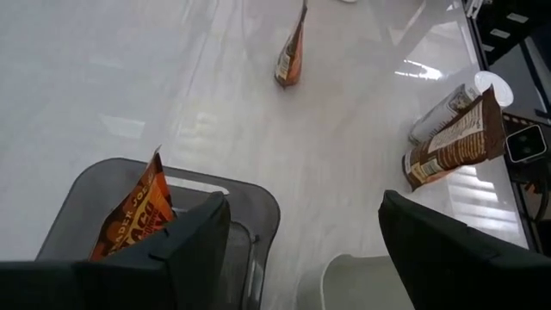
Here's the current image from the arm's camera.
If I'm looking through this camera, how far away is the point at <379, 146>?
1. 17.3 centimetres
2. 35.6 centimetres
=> 2. 35.6 centimetres
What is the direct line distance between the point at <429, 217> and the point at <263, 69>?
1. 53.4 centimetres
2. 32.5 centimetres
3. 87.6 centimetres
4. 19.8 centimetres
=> 2. 32.5 centimetres
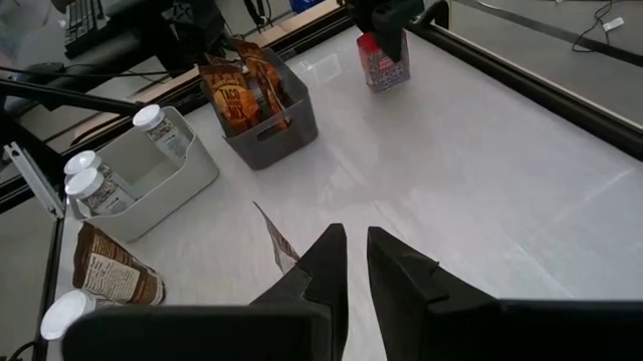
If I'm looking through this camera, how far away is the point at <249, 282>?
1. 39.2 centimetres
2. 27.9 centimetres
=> 1. 39.2 centimetres
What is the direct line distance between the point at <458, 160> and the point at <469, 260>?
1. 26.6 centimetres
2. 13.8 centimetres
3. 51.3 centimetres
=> 2. 13.8 centimetres
